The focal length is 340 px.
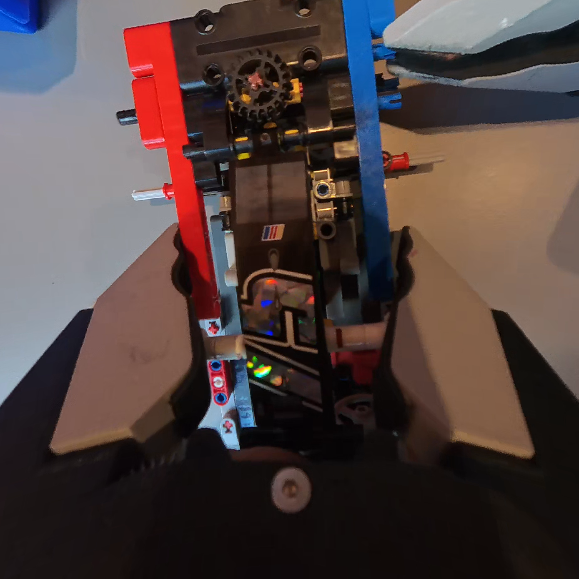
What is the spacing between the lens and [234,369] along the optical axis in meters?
0.138

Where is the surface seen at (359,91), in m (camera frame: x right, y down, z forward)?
(0.022, -0.063, 0.100)

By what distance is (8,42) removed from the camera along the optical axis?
0.151m

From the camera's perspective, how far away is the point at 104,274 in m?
0.174

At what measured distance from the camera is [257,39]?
0.323ft

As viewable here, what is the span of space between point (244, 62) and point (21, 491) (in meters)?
0.110

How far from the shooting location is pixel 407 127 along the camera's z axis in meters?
0.146

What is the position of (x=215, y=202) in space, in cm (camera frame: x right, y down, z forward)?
(-3.5, -4.2, 15.6)

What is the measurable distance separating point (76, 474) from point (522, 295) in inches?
7.03

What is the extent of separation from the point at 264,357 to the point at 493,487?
0.061 m

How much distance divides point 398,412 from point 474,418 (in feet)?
0.046

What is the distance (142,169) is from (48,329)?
0.329ft

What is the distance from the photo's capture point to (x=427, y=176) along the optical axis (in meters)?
0.150

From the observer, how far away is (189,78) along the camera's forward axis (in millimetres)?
102

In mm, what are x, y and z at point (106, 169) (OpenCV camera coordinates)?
(-90, -60, 161)

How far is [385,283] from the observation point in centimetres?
11.5

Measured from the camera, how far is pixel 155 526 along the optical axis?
0.164 feet
